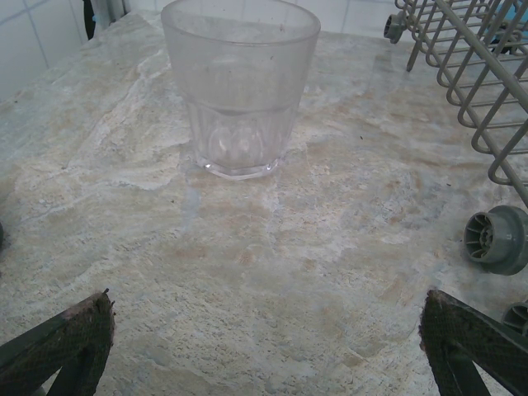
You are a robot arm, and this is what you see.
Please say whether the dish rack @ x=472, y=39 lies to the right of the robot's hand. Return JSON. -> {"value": true}
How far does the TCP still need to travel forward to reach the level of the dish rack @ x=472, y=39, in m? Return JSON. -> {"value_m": 0.159}
